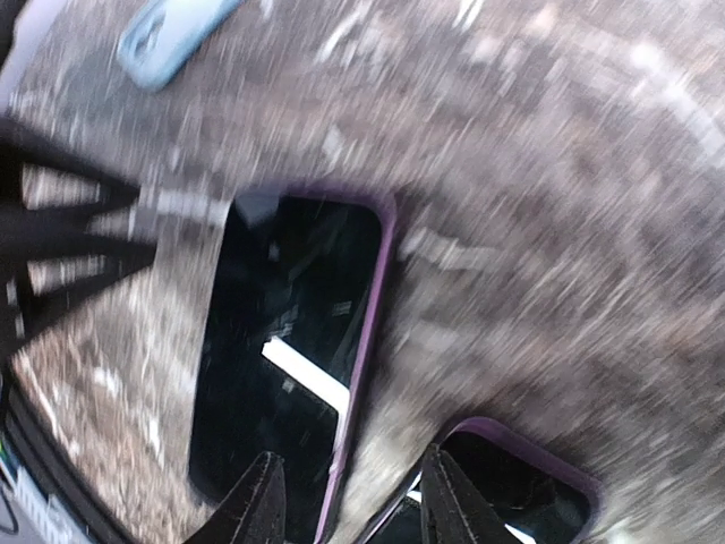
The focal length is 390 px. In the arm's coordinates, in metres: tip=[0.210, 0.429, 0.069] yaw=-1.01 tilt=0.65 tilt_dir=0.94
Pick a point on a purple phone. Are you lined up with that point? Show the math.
Purple phone: at (545, 501)
Going straight down, the gripper lands at: (392, 423)
Error right in the picture ~ 0.060 m
Error up in the picture ~ -0.028 m
Picture right, in the arm's axes = (cos(yaw), sin(yaw)) = (cos(-1.01), sin(-1.01)) = (0.532, -0.847)
Picture up, in the arm's axes = (-sin(yaw), cos(yaw)) = (0.847, 0.532)
Move = error right * picture right + error up * picture up = 0.060 * (0.532, -0.847) + (-0.028) * (0.847, 0.532) = (0.008, -0.066) m
Target = tip + move = (0.210, 0.429) + (0.008, -0.066) = (0.218, 0.363) m
Distance to move = sqrt(0.008**2 + (-0.066)**2) = 0.066 m
Lined up (within 0.02 m)? 0.066 >= 0.02, so no
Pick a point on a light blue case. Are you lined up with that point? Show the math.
Light blue case: at (170, 28)
Going straight down, the gripper lands at: (392, 423)
Error right in the picture ~ -0.142 m
Error up in the picture ~ 0.237 m
Picture right, in the arm's axes = (cos(yaw), sin(yaw)) = (cos(-1.01), sin(-1.01)) = (0.532, -0.847)
Picture up, in the arm's axes = (-sin(yaw), cos(yaw)) = (0.847, 0.532)
Move = error right * picture right + error up * picture up = -0.142 * (0.532, -0.847) + 0.237 * (0.847, 0.532) = (0.125, 0.246) m
Target = tip + move = (0.210, 0.429) + (0.125, 0.246) = (0.335, 0.675) m
Distance to move = sqrt(0.125**2 + 0.246**2) = 0.276 m
Lined up (within 0.02 m)? 0.276 >= 0.02, so no
